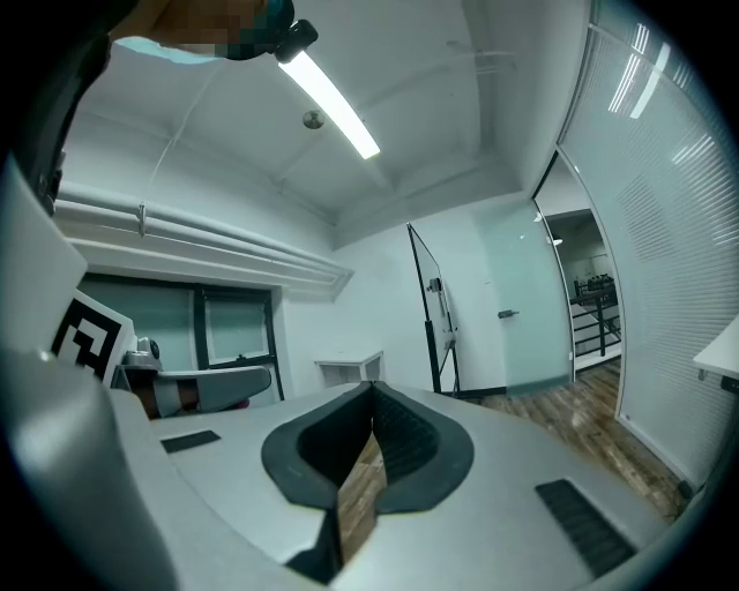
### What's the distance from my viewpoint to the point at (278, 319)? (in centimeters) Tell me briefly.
The estimated depth of the point at (278, 319) from the camera is 208.7 cm.

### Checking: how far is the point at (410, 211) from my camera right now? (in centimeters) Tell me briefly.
The distance from the camera to the point at (410, 211) is 249.5 cm.

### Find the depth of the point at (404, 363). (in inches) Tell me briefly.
The depth of the point at (404, 363) is 93.1 in.

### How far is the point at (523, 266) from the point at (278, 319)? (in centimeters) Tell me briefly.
The distance of the point at (523, 266) from the point at (278, 319) is about 309.6 cm.

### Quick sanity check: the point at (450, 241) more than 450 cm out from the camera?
nope

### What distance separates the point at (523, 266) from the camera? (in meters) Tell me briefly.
The camera sees the point at (523, 266) at a depth of 1.665 m.

